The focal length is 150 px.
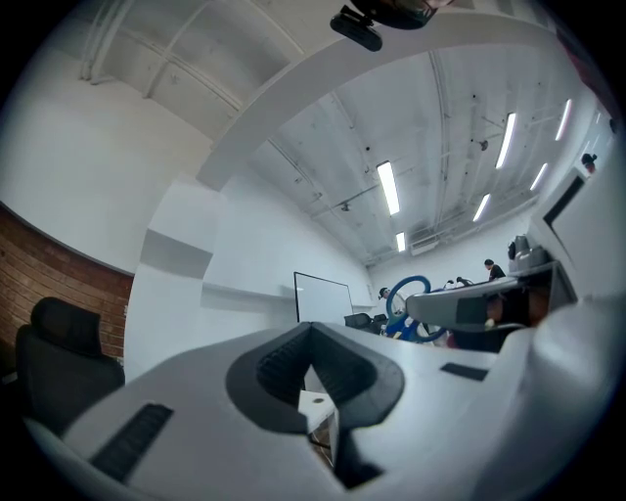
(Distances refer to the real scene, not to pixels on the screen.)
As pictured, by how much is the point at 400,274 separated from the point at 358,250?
219.6 cm

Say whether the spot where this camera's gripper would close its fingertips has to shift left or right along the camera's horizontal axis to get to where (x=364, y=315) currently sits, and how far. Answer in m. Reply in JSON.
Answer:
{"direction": "right", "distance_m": 0.606}

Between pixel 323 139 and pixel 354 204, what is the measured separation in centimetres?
157.1

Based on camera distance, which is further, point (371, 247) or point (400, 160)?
point (371, 247)

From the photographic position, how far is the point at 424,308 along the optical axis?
0.120 m

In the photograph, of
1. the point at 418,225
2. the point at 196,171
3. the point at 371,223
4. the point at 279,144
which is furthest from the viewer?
the point at 418,225

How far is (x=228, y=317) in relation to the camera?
1.018 m

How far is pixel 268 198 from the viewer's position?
1.874 m

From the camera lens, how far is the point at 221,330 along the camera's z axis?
92.8 cm

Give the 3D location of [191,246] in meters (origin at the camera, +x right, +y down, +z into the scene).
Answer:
(-0.680, -0.020, 0.696)

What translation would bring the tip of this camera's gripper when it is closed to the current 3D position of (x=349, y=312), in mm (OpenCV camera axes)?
(543, 871, 1916)

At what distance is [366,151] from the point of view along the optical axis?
2085 mm

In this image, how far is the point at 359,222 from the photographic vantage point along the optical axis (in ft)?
11.729

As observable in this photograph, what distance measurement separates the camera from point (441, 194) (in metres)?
3.036

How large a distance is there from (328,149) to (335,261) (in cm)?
210.9

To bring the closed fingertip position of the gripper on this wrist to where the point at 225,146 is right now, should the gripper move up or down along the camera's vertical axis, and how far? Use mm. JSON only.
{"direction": "up", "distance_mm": 683}

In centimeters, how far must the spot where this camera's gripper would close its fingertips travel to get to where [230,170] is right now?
111.9

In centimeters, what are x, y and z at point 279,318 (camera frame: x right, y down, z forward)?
(-34.4, 72.6, 145.0)

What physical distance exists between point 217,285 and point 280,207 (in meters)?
1.405

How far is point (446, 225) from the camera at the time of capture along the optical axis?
3.970 metres

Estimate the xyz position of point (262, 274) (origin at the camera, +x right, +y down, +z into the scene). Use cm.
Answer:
(-45.6, 23.1, 131.6)

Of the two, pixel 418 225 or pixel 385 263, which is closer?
pixel 418 225

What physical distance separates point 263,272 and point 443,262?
19.431 ft

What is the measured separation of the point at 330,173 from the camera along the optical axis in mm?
2308

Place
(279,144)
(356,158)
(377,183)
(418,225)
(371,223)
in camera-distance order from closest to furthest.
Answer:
(279,144), (356,158), (377,183), (371,223), (418,225)

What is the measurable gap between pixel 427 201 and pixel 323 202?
3.058 metres

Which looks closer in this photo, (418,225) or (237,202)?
(237,202)
